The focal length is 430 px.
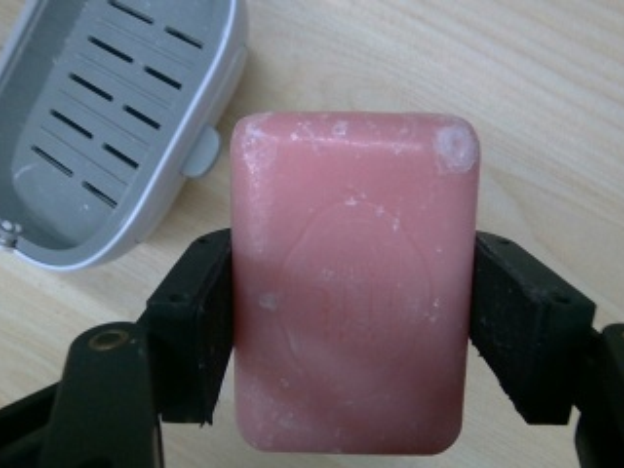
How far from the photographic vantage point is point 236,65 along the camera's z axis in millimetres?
149

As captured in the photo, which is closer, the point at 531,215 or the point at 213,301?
the point at 213,301

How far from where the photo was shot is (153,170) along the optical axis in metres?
0.138

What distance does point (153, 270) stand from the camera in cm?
19.7

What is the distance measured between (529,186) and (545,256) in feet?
0.104

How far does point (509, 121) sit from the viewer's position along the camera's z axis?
0.184 meters

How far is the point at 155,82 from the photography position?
0.158 metres

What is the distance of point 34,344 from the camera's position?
20.3 centimetres

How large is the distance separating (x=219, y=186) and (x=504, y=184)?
127mm

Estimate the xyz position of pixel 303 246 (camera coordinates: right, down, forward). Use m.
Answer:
(-0.002, 0.002, 0.081)

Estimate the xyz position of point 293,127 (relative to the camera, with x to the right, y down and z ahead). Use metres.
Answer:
(-0.003, -0.020, 0.080)

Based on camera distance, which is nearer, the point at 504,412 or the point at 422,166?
the point at 422,166

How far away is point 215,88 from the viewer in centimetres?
14.2

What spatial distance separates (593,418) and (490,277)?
0.093 feet

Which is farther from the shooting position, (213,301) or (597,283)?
(597,283)

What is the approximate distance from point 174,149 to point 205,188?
0.056 meters

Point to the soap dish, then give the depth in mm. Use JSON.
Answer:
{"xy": [96, 125], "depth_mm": 163}

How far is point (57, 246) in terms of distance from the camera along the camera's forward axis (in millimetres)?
155
